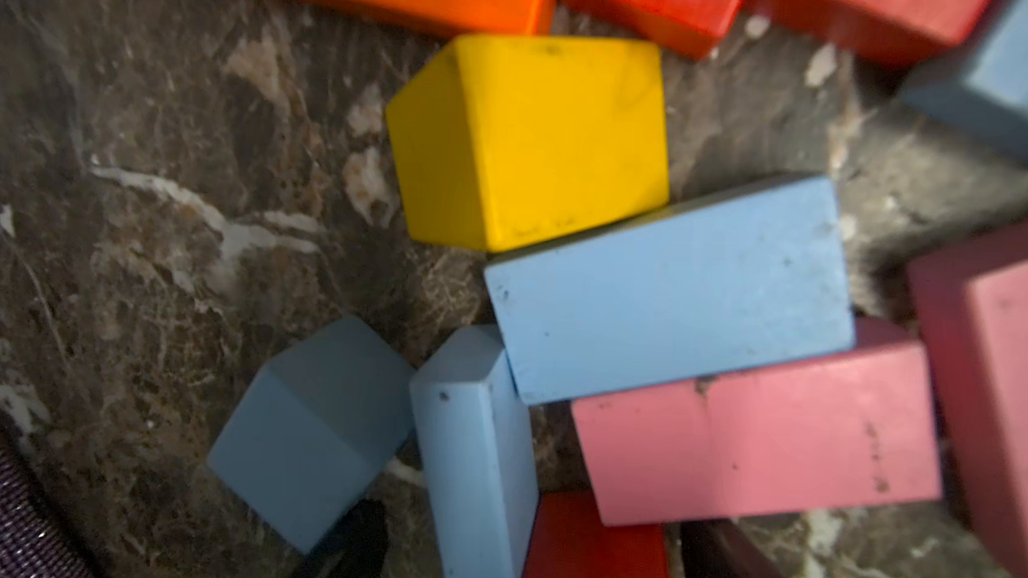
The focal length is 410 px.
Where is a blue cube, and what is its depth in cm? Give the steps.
Position in the image: (312, 430)
Edges: (259, 370), (375, 478)
Apparent size = sqrt((375 - 259)^2 + (478 - 370)^2) = 158 px
Physical size: about 2.9 cm
Distance = focal length * physical size / apparent size = 410 * 2.9 / 158 = 7.5 cm
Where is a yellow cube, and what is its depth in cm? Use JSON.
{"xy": [528, 137], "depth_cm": 6.3}
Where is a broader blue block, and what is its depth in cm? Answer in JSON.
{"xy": [672, 302], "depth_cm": 6.8}
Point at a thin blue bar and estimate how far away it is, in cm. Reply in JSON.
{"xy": [477, 466], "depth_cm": 7.2}
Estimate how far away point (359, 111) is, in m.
0.092
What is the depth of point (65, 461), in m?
0.143
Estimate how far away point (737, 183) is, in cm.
8.0
